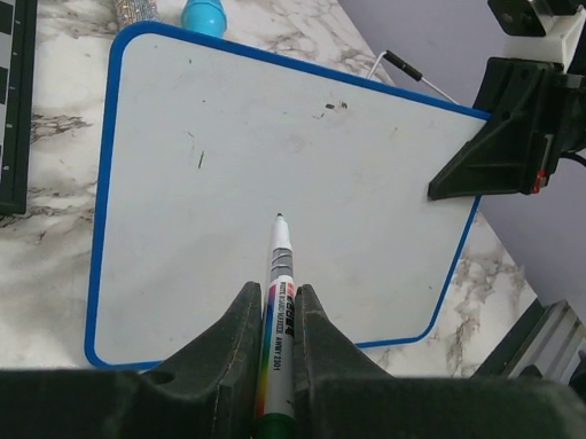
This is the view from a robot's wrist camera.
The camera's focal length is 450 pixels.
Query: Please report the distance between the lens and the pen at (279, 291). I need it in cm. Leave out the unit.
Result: 14.4
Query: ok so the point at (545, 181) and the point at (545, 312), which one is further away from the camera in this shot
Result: point at (545, 312)
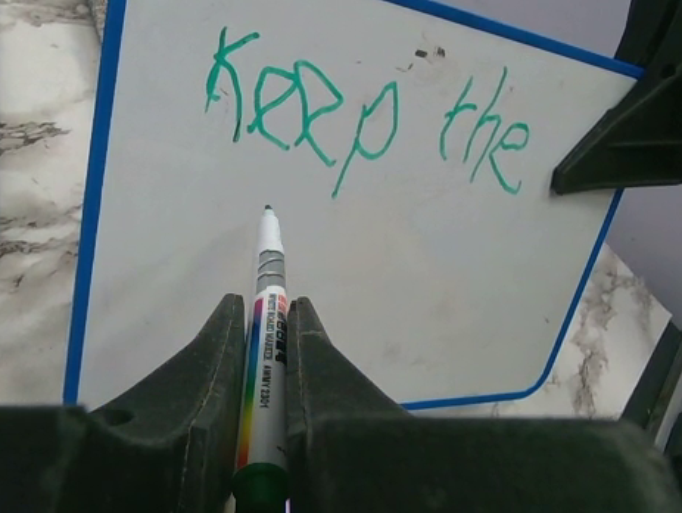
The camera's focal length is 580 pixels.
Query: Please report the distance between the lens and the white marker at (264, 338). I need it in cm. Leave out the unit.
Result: 12.6
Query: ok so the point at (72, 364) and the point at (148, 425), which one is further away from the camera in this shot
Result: point at (72, 364)
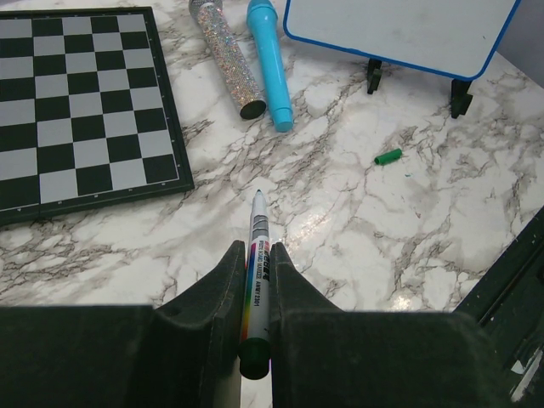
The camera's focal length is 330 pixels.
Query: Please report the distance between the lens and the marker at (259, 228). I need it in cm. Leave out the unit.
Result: 16.4
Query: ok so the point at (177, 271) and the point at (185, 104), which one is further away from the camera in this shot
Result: point at (185, 104)
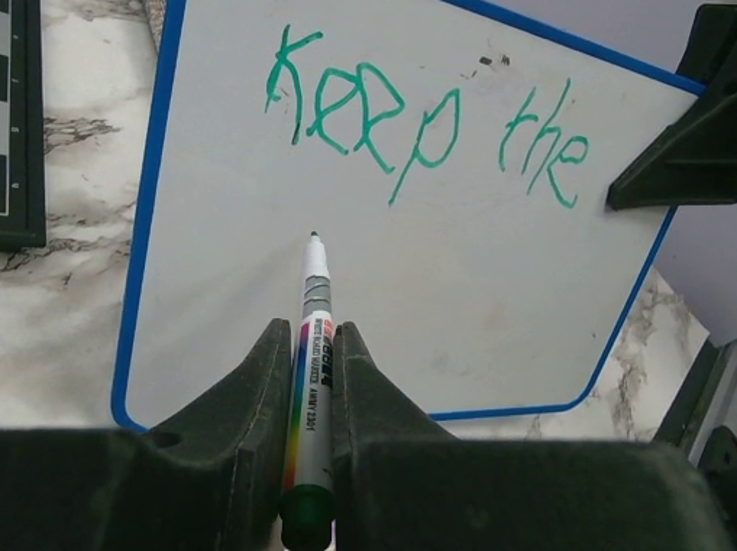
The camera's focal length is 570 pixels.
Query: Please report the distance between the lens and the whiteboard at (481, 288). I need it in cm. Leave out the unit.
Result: 29.6
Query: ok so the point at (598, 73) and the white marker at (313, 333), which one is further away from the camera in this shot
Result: point at (598, 73)
